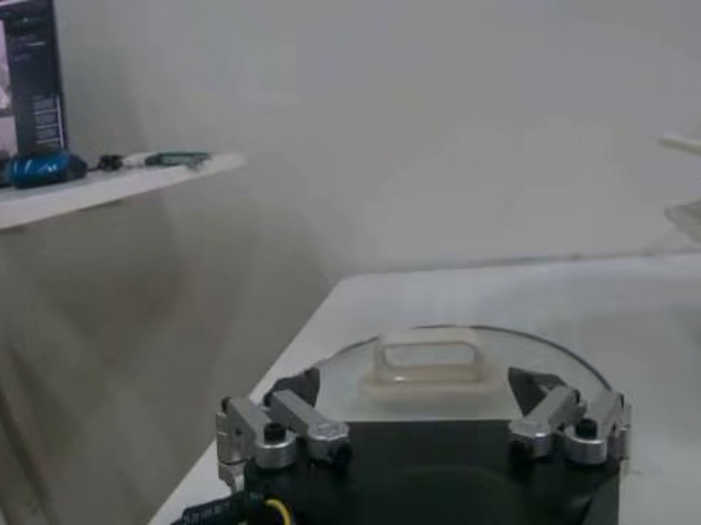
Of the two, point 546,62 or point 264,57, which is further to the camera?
point 264,57

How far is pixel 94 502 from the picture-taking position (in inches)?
41.62

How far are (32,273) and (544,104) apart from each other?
913 millimetres

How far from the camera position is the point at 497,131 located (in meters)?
0.623

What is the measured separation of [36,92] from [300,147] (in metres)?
0.356

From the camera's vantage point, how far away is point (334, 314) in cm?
60.1

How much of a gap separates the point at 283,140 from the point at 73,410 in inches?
28.18

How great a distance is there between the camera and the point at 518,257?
2.188 ft

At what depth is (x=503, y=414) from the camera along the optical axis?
35.6 cm

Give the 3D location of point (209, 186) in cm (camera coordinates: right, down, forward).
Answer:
(-22.0, -12.0, 75.8)

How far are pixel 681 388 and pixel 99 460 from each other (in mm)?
1072

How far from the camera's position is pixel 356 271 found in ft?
2.425

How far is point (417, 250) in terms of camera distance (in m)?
0.704

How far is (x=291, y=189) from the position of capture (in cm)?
72.5

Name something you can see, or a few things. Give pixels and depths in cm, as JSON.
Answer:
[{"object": "cover", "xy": [501, 351], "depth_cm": 44.0}]

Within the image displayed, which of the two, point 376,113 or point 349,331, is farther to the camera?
point 376,113

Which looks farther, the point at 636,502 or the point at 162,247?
the point at 162,247

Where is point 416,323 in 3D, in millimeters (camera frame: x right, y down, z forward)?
(77, 70, 539)
